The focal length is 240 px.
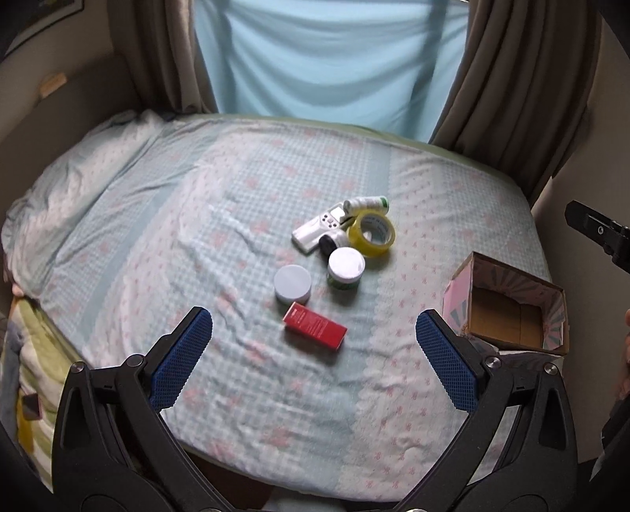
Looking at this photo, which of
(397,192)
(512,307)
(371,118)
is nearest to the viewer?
(512,307)

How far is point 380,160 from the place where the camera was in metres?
0.721

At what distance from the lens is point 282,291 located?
43.8 cm

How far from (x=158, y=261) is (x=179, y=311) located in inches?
5.75

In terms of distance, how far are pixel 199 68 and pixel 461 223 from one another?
4.178ft

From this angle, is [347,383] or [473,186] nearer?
[347,383]

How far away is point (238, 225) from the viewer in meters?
0.557

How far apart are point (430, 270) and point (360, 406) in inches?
12.82

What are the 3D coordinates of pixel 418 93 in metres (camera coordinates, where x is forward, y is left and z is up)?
(0.854, -0.452, 0.644)

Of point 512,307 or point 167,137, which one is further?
point 167,137

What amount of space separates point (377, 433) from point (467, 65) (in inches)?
41.44

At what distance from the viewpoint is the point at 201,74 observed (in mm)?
891

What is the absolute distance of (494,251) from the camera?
1.734 feet

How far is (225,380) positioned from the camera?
13.97 inches

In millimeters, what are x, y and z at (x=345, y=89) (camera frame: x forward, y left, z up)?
(930, -136, 676)

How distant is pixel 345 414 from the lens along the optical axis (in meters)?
0.329

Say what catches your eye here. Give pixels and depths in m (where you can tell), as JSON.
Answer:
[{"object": "pillow", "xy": [78, 185]}, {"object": "yellow tape roll", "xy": [373, 233], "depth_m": 0.559}, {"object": "white bottle", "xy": [366, 203], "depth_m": 0.545}, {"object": "bed", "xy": [196, 221], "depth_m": 0.561}, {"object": "striped blanket", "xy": [23, 374]}, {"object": "white-lidded jar", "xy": [293, 282], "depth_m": 0.450}]

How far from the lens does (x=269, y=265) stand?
1.648 ft
